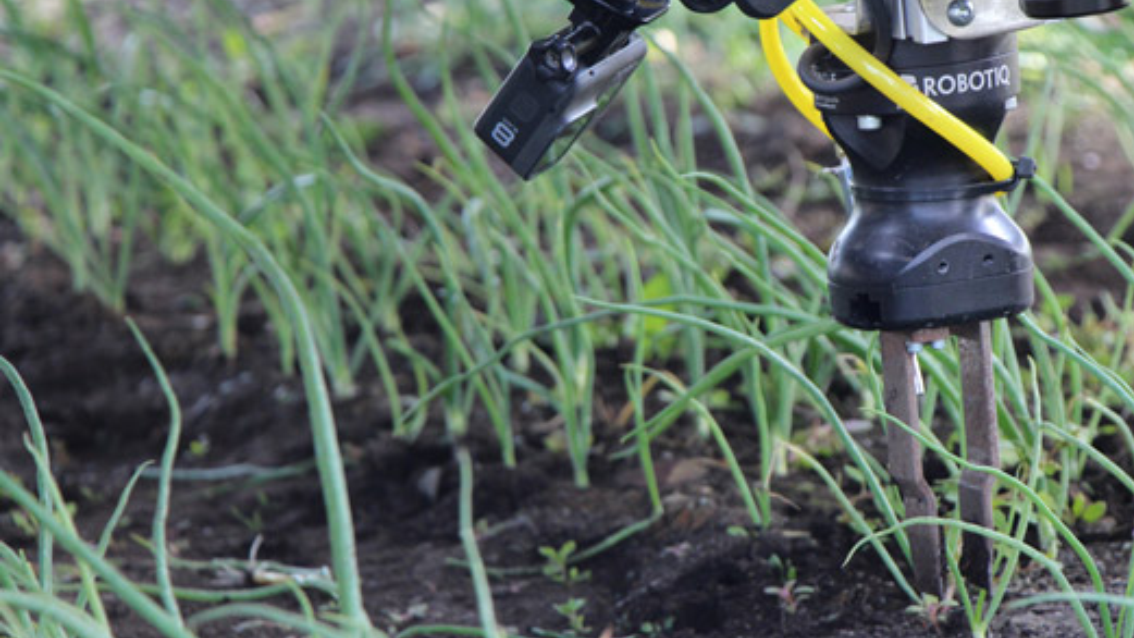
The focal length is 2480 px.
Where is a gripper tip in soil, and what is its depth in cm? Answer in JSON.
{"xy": [913, 451], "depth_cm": 98.2}
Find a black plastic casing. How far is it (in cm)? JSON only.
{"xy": [923, 197], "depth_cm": 94.7}
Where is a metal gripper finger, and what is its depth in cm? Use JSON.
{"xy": [978, 449], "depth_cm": 98.3}
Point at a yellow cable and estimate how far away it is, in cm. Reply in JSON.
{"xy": [897, 88], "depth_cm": 91.9}
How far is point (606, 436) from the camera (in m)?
1.268
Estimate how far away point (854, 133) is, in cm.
94.3
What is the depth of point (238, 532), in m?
1.228
